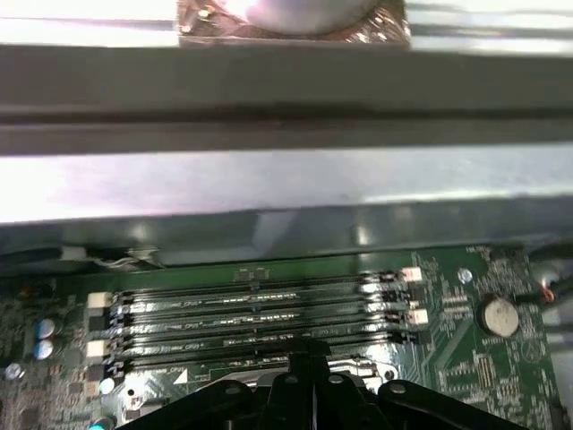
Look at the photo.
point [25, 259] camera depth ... 12 cm
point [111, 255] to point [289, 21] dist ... 18 cm
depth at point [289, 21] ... 23 cm
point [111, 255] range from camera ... 15 cm
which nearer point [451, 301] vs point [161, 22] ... point [451, 301]
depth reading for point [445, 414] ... 9 cm
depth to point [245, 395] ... 10 cm
